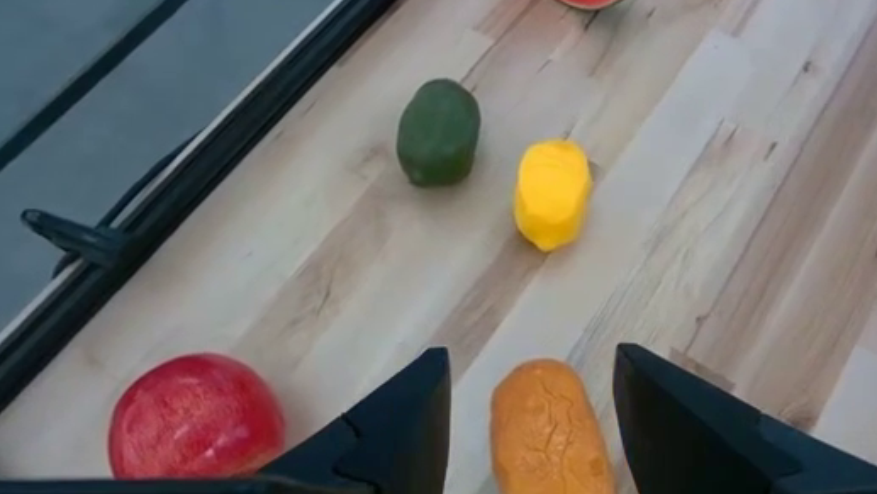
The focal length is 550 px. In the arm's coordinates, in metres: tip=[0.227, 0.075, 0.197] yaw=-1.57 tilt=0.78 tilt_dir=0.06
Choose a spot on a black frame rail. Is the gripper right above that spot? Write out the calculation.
Black frame rail: pixel (24, 352)
Where the gripper would land: (524, 461)
Offset right in the image: about -0.310 m
Offset up in the image: about 0.071 m
Image right, in the arm's axes = (cos(yaw), sin(yaw)) = (cos(-1.57), sin(-1.57)) = (0.001, -1.000)
Image up, in the arm's axes = (-sin(yaw), cos(yaw)) = (1.000, 0.001)
Move = offset right * image right + offset up * image up = -0.310 * (0.001, -1.000) + 0.071 * (1.000, 0.001) = (0.071, 0.310) m
New position = tip + move = (0.227, 0.075) + (0.071, 0.310) = (0.298, 0.385) m
Distance to move = sqrt(0.071^2 + 0.310^2) = 0.318 m
Lined up (within 0.02 m)? 0.318 >= 0.02, so no
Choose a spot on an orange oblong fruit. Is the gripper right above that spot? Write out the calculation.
Orange oblong fruit: pixel (552, 464)
Where the gripper would land: (524, 461)
Offset right in the image: about 0.013 m
Offset up in the image: about -0.001 m
Image right, in the arm's axes = (cos(yaw), sin(yaw)) = (cos(-1.57), sin(-1.57)) = (0.001, -1.000)
Image up, in the arm's axes = (-sin(yaw), cos(yaw)) = (1.000, 0.001)
Move = offset right * image right + offset up * image up = 0.013 * (0.001, -1.000) + (-0.001) * (1.000, 0.001) = (-0.001, -0.013) m
New position = tip + move = (0.227, 0.075) + (-0.001, -0.013) = (0.226, 0.062) m
Distance to move = sqrt((-0.001)^2 + (-0.013)^2) = 0.013 m
Lined up (within 0.02 m)? 0.013 < 0.02, so yes
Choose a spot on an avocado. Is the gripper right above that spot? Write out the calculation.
Avocado: pixel (438, 119)
Where the gripper would land: (524, 461)
Offset right in the image: about -0.046 m
Offset up in the image: about 0.204 m
Image right, in the arm's axes = (cos(yaw), sin(yaw)) = (cos(-1.57), sin(-1.57)) = (0.001, -1.000)
Image up, in the arm's axes = (-sin(yaw), cos(yaw)) = (1.000, 0.001)
Move = offset right * image right + offset up * image up = -0.046 * (0.001, -1.000) + 0.204 * (1.000, 0.001) = (0.204, 0.046) m
New position = tip + move = (0.227, 0.075) + (0.204, 0.046) = (0.431, 0.121) m
Distance to move = sqrt(0.204^2 + 0.046^2) = 0.209 m
Lined up (within 0.02 m)? 0.209 >= 0.02, so no
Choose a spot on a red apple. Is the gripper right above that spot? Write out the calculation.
Red apple: pixel (197, 425)
Where the gripper would land: (524, 461)
Offset right in the image: about -0.153 m
Offset up in the image: about 0.016 m
Image right, in the arm's axes = (cos(yaw), sin(yaw)) = (cos(-1.57), sin(-1.57)) = (0.001, -1.000)
Image up, in the arm's axes = (-sin(yaw), cos(yaw)) = (1.000, 0.001)
Move = offset right * image right + offset up * image up = -0.153 * (0.001, -1.000) + 0.016 * (1.000, 0.001) = (0.016, 0.153) m
New position = tip + move = (0.227, 0.075) + (0.016, 0.153) = (0.243, 0.228) m
Distance to move = sqrt(0.016^2 + 0.153^2) = 0.154 m
Lined up (within 0.02 m)? 0.154 >= 0.02, so no
